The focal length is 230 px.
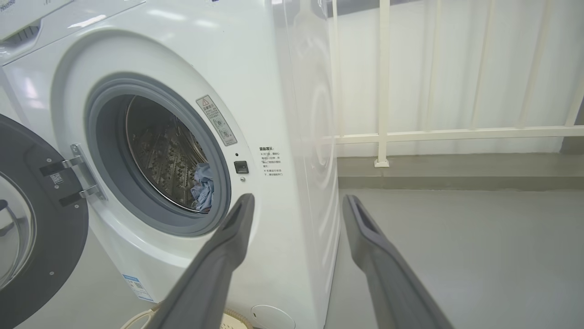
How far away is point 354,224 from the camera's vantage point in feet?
0.297

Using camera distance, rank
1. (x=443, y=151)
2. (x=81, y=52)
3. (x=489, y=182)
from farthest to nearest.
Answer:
(x=443, y=151) → (x=489, y=182) → (x=81, y=52)

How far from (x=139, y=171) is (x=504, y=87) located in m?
1.466

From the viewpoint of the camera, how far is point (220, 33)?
0.268 metres

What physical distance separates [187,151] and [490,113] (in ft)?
4.482

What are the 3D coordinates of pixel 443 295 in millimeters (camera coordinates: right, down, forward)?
(415, 309, 596)

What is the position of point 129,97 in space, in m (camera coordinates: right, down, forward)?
(-0.333, -0.175, 0.454)

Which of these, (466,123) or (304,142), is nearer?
(304,142)

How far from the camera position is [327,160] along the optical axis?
23.49 inches

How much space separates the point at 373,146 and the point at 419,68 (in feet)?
1.444

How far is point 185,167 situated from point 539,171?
147.1 cm

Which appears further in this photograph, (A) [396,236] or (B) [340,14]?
(B) [340,14]

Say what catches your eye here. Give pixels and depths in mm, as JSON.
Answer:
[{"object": "white railing", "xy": [410, 135], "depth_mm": 1135}]

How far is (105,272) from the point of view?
87.1 cm

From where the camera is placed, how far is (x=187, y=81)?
0.327 metres

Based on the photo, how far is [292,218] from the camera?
365 mm

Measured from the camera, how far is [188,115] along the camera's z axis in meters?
0.351

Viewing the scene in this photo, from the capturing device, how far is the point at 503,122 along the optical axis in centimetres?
102.7
